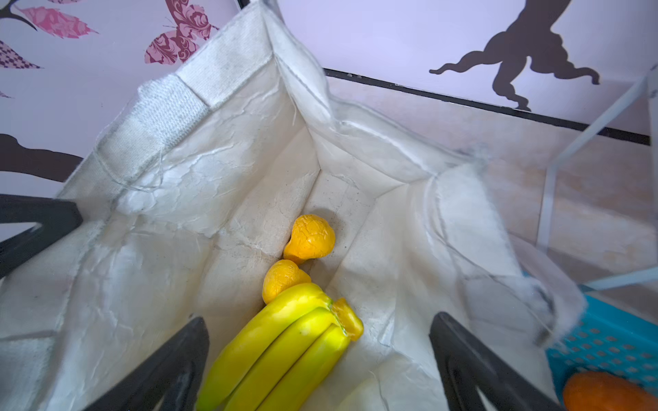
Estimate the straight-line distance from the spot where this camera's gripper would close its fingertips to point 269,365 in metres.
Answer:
0.205

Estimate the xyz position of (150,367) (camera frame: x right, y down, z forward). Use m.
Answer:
(-0.050, 0.048, 0.068)

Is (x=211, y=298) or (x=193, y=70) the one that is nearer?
(x=193, y=70)

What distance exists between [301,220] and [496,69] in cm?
44.1

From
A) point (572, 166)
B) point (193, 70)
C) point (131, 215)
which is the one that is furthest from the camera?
point (572, 166)

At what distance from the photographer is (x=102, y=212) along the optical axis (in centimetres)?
16.1

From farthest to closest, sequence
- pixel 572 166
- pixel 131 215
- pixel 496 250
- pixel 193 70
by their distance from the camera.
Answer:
1. pixel 572 166
2. pixel 131 215
3. pixel 193 70
4. pixel 496 250

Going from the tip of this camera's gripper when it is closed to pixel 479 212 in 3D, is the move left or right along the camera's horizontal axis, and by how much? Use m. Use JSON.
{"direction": "right", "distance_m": 0.085}

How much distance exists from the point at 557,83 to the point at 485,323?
476 mm

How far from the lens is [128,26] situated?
1.399 ft

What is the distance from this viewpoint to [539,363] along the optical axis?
0.116 meters

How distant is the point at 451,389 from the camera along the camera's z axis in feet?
0.274

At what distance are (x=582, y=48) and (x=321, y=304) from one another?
0.520 metres

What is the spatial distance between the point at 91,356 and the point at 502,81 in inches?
25.19

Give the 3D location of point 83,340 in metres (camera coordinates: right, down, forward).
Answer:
(-0.153, 0.089, 0.150)

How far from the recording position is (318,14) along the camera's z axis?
0.528 meters

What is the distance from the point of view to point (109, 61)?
0.423 meters

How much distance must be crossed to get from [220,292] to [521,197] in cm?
44.3

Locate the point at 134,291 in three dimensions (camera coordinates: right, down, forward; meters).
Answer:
(-0.143, 0.070, 0.178)

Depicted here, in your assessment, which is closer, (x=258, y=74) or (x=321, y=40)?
(x=258, y=74)

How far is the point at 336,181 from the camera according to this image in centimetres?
41.1

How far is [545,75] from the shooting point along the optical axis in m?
0.394

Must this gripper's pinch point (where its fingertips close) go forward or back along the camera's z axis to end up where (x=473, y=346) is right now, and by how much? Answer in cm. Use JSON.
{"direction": "back", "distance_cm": 2.2}

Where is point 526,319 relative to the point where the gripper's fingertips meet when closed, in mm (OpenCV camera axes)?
(106, 8, 22)

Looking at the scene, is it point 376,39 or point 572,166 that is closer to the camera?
point 572,166

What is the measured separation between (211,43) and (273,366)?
0.284 meters

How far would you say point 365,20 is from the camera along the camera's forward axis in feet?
1.592
